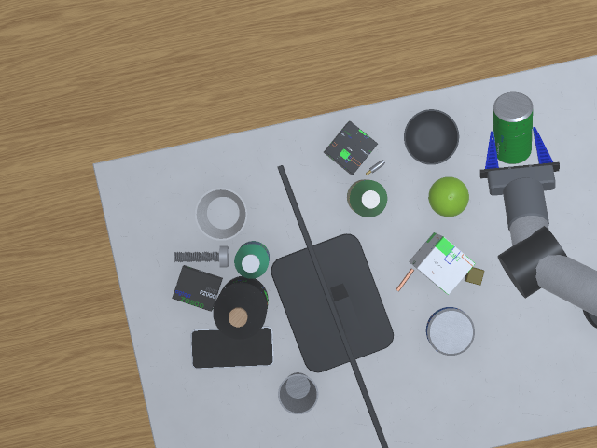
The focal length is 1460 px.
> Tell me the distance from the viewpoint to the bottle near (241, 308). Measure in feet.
That's 7.6 feet.
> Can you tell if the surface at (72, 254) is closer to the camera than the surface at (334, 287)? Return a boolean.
False
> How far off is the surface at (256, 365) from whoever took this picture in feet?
Depth: 8.6 feet.
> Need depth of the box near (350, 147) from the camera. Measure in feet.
Estimated at 8.2 feet.
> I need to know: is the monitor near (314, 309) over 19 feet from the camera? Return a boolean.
False
